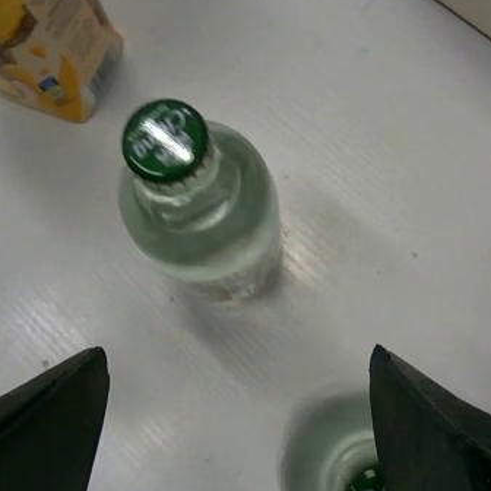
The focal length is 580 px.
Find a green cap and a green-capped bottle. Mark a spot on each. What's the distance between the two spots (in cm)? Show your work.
Green cap: at (164, 142), depth ~ 17.2 cm
Green-capped bottle: at (200, 211), depth ~ 19.4 cm
Gap in the image plane ~ 2.0 cm
Depth gap = 19.4 - 17.2 = 2.2 cm
Total distance = sqrt(gap in the image plane**2 + depth gap**2) = sqrt(2.0**2 + 2.2**2) = 3.0 cm
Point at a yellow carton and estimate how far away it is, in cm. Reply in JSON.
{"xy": [15, 9], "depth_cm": 25.9}
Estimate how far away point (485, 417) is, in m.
0.10
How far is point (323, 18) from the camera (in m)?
0.35
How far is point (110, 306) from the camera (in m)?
0.34
